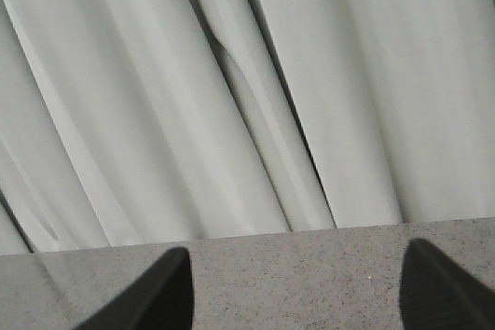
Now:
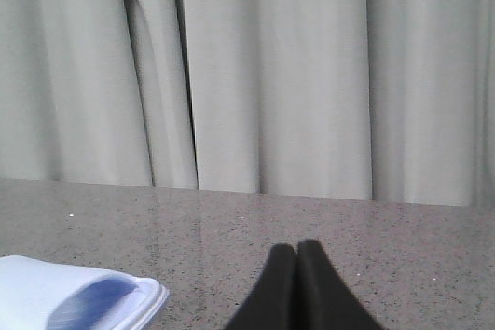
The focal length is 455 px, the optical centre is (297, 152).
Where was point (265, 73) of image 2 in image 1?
[379, 92]
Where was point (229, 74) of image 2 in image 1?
[341, 106]
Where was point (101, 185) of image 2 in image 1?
[241, 237]
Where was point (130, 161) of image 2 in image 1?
[261, 211]
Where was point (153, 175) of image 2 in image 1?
[287, 220]
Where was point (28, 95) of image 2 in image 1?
[154, 166]
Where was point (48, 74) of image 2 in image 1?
[166, 141]
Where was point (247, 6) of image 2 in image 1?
[343, 26]
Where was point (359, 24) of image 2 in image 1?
[486, 13]
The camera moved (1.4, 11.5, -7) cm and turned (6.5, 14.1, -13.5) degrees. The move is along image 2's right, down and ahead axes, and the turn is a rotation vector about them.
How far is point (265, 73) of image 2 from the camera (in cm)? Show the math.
Match in image 1: (379, 92)
Lens distortion: small
Corrected for the turn = (379, 92) rotated by (-6.5, -14.1, 13.5) degrees = (272, 152)
Shift in y = 152 - 73 = 79 px
Pixels from centre = 152 - 152 = 0 px
Depth = (focal length × move down - pixels from centre × move ahead) / shift = (455 × 11.5 - 0 × (-7)) / 79 = (5232.5 - 0) / 79 = 5232.5 / 79 = 66.2 cm
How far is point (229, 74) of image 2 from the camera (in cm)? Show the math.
Match in image 1: (341, 106)
Lens distortion: small
Corrected for the turn = (341, 106) rotated by (-6.5, -14.1, 13.5) degrees = (233, 156)
Shift in y = 156 - 74 = 82 px
Pixels from centre = 156 - 152 = 4 px
Depth = (focal length × move down - pixels from centre × move ahead) / shift = (455 × 11.5 - 4 × (-7)) / 82 = (5232.5 - (-28)) / 82 = 5260.5 / 82 = 64.2 cm
